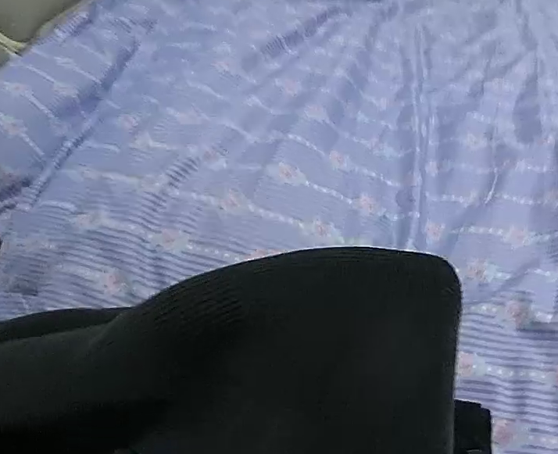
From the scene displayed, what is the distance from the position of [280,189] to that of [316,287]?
33.6 cm

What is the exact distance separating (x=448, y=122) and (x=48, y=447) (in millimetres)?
560

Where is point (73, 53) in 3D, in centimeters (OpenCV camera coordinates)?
(-31.5, -28.1, 67.0)

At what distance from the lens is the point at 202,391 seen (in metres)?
0.12

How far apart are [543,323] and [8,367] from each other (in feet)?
1.22

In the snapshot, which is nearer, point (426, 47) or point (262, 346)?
point (262, 346)

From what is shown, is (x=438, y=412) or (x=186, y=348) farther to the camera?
(x=186, y=348)

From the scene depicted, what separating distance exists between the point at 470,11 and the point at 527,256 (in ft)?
2.27

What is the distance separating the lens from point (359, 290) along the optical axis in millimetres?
127

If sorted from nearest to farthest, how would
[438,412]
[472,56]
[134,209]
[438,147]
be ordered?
[438,412]
[134,209]
[438,147]
[472,56]

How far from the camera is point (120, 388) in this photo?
0.13 meters

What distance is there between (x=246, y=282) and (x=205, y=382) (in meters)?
0.03

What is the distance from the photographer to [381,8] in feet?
2.85

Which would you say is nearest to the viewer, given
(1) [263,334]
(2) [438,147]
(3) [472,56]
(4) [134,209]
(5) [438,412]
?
(5) [438,412]

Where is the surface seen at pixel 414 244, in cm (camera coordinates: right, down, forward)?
(12.5, 1.4, 43.7)

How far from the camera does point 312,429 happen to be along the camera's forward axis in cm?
11.0

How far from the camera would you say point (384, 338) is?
119 mm

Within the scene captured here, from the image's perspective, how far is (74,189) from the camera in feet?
1.74

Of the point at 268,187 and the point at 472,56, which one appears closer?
the point at 268,187

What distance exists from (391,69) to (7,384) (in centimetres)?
63.6

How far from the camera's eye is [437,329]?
119 millimetres

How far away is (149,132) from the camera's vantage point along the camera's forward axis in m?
0.51

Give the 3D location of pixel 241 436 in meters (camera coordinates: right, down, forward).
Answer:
(-0.010, 0.053, 0.114)
